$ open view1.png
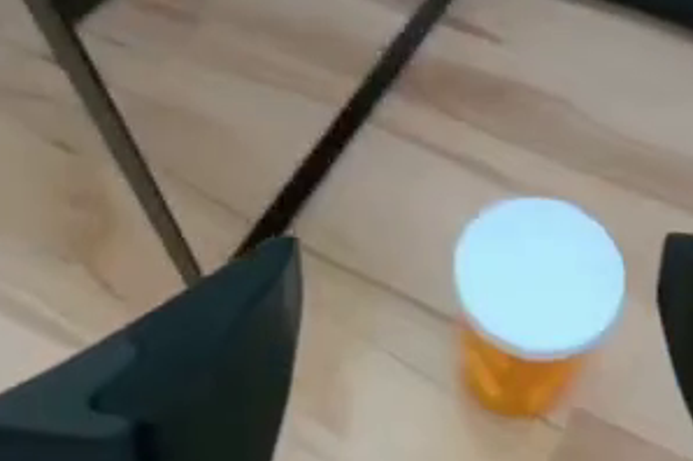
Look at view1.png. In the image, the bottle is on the right.
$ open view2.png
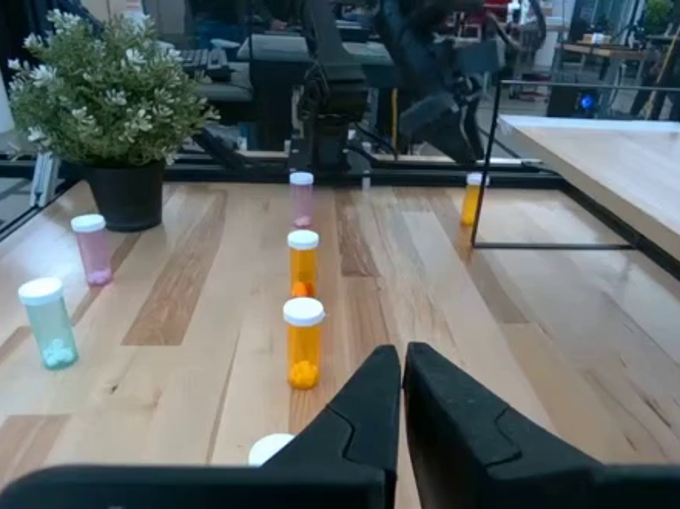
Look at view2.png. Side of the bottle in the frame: left.
